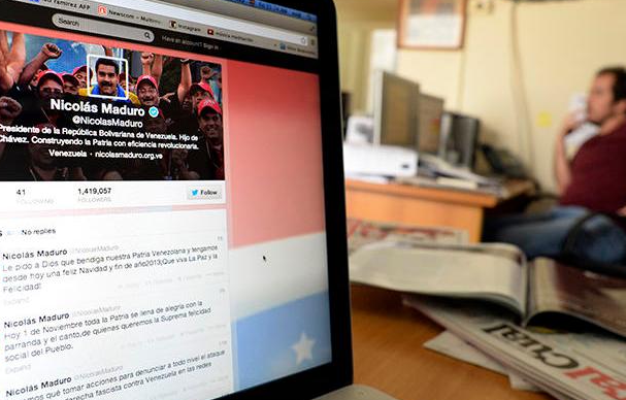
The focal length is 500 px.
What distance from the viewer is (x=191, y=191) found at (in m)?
0.31

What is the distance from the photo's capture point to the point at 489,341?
52 centimetres

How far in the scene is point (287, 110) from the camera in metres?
0.37

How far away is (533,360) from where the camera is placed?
18.8 inches

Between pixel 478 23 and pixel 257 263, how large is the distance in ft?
8.93

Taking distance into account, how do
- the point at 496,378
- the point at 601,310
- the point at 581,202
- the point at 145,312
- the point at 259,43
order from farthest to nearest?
the point at 581,202 → the point at 601,310 → the point at 496,378 → the point at 259,43 → the point at 145,312

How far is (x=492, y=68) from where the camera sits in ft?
8.79

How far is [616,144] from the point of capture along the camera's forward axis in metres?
2.10

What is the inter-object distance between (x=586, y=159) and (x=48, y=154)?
2383mm

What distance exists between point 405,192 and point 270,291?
135 cm

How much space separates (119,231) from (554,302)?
493 mm

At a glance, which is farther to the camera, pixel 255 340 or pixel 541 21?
pixel 541 21

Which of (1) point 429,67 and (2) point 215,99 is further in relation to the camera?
(1) point 429,67

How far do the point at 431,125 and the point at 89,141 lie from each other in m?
2.19

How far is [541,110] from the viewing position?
2613mm

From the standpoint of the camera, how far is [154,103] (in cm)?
30

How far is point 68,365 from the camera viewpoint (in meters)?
0.27

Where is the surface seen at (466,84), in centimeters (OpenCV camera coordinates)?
(87, -65, 276)

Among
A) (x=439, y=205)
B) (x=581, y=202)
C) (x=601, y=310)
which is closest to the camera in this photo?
(x=601, y=310)

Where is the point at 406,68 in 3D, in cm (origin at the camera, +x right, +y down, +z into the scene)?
(54, -76, 285)

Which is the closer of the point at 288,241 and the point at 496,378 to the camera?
the point at 288,241

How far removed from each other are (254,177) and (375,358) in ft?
0.86

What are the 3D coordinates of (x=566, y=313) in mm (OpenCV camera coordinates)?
(278, 125, 543)
